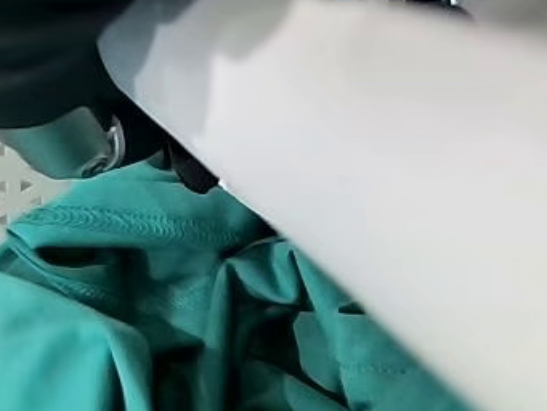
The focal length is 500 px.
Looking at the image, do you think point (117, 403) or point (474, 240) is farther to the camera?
point (117, 403)

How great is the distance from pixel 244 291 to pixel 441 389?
0.196 feet

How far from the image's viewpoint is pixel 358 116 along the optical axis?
0.06m

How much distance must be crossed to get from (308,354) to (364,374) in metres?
0.02

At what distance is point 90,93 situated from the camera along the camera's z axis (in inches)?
3.33

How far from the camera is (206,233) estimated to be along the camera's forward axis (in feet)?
0.45

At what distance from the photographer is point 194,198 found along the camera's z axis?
0.14 metres

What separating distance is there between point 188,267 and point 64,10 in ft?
0.29

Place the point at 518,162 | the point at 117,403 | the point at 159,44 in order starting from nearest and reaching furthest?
the point at 518,162
the point at 159,44
the point at 117,403

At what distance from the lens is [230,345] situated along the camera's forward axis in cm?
13.4

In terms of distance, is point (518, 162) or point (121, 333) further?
point (121, 333)

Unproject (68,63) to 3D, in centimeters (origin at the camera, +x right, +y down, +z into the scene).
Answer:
(-3.0, -2.1, 7.3)

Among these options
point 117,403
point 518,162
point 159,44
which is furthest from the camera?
point 117,403

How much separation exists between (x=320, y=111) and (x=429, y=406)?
0.205 ft

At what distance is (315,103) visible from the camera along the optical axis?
0.06 m

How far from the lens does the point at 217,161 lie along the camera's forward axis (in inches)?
3.02

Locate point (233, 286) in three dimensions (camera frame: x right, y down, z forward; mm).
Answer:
(-11, 22, 138)

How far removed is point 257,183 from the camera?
74mm

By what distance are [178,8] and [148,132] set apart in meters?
0.03

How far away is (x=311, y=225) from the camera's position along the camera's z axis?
0.230ft

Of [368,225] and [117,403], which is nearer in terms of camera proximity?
[368,225]

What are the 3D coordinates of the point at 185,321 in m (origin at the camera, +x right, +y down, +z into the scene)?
(-0.023, 0.031, 0.137)
